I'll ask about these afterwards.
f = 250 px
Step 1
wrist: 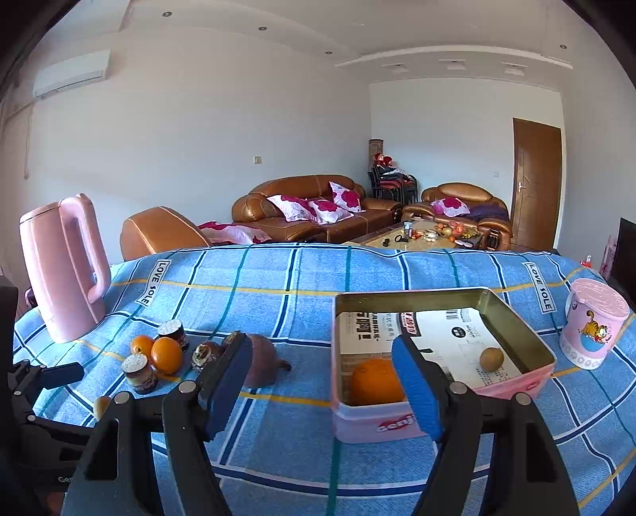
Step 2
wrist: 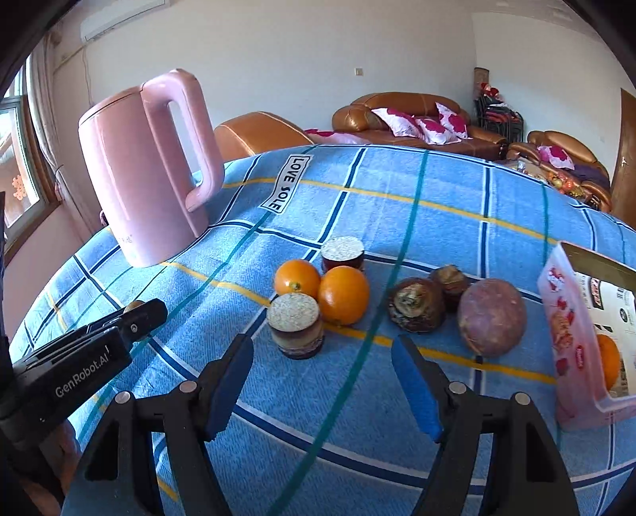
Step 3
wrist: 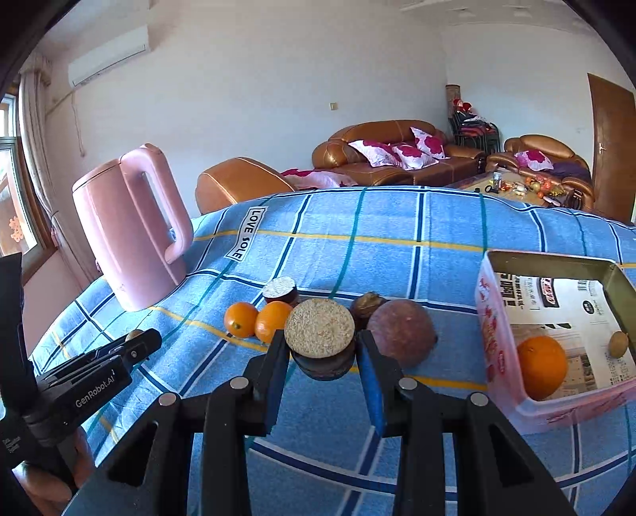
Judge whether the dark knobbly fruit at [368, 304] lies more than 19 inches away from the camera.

no

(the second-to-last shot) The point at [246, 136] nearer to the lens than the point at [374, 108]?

yes

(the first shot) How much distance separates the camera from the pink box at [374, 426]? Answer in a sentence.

The pink box at [374, 426] appears at a camera distance of 5.3 inches.

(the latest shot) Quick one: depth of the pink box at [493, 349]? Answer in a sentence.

The distance from the camera to the pink box at [493, 349] is 5.2 inches.

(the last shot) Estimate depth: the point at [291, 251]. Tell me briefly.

The depth of the point at [291, 251] is 11.8 inches.

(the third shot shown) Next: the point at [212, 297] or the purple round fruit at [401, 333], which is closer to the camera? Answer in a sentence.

Depth-wise, of the point at [212, 297] and the purple round fruit at [401, 333], the nearer is the purple round fruit at [401, 333].

